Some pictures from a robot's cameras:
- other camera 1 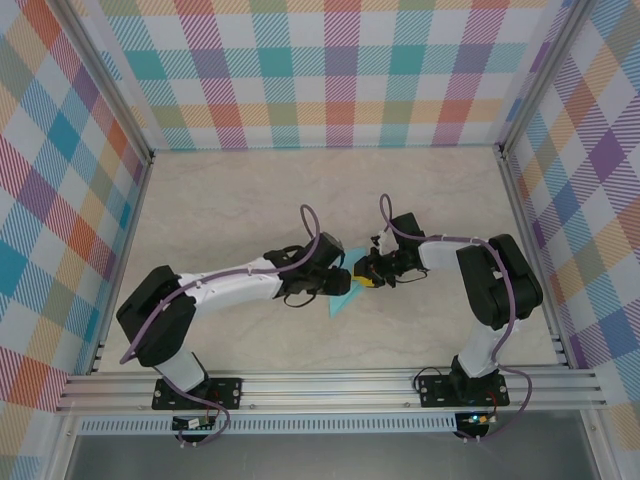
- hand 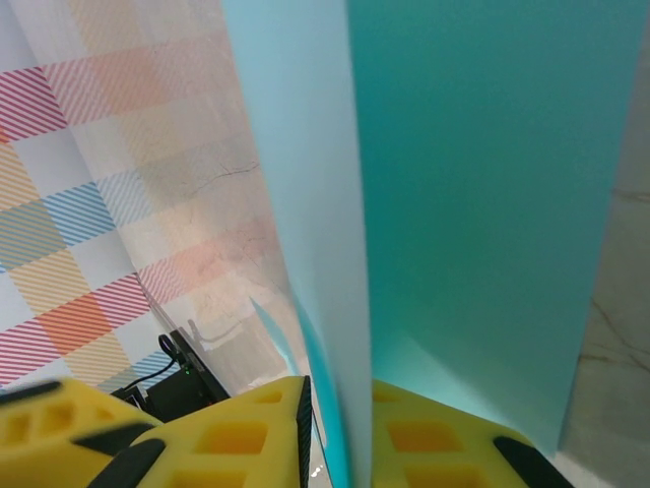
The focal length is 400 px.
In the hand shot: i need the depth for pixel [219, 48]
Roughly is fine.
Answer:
12 cm
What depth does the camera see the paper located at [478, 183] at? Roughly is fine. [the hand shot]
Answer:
7 cm
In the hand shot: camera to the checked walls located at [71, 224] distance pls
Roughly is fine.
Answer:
64 cm
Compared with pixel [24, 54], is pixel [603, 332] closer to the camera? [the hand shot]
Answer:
yes
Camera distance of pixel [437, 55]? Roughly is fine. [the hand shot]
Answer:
6 cm
